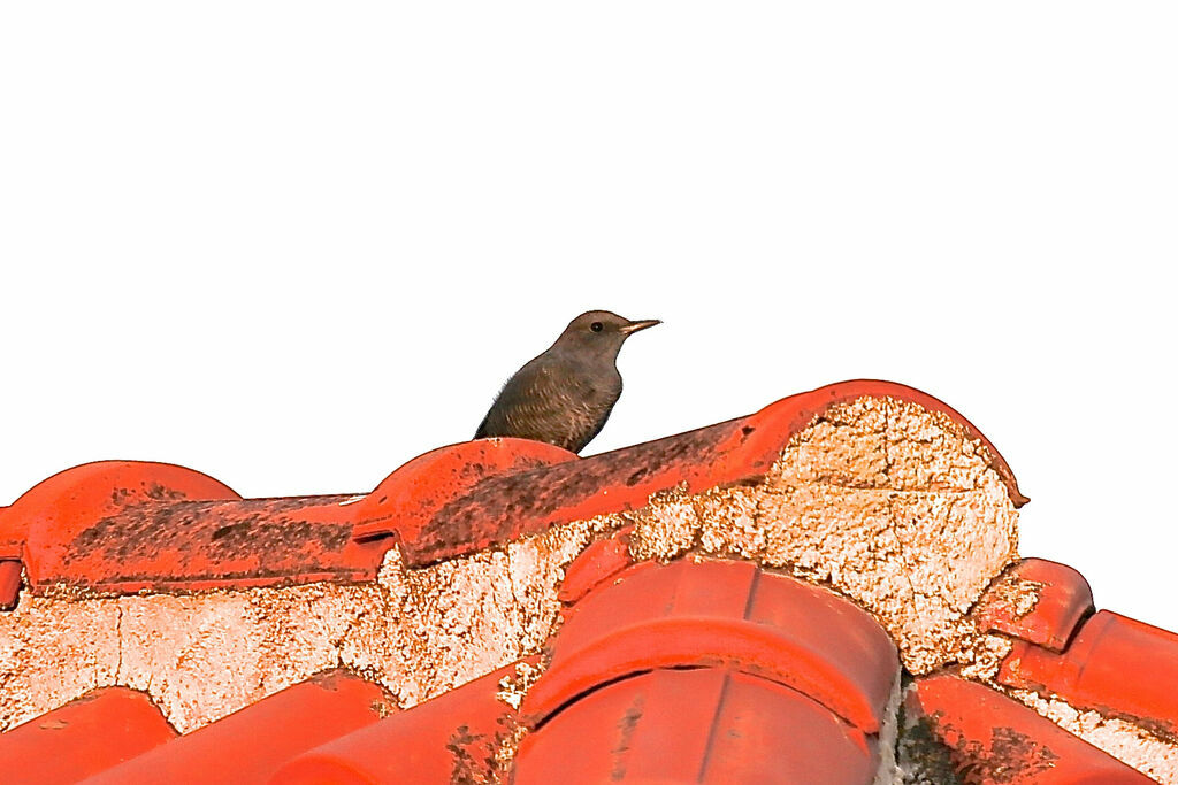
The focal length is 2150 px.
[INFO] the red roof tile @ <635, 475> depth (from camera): 134.1 cm.
